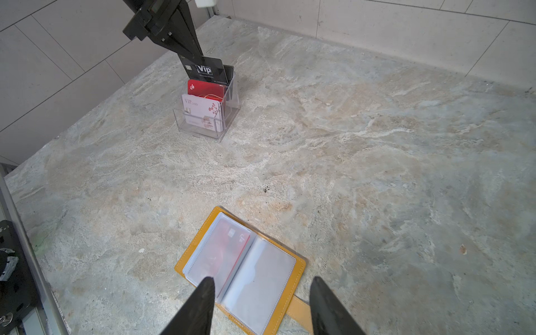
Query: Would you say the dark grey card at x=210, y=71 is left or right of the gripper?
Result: Left!
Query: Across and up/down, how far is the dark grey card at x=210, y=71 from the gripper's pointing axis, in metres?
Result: Go 0.089 m to the left and 0.100 m up.
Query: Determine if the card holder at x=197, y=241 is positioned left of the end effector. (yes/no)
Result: Yes
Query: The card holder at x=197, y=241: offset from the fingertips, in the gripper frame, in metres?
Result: In the gripper's own frame, the offset from the fingertips to the card holder at x=197, y=241 is 0.091 m to the left, 0.118 m down and 0.157 m forward.
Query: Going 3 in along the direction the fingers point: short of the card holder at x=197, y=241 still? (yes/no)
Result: Yes
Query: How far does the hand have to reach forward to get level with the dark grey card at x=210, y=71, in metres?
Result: 0.354 m or so.
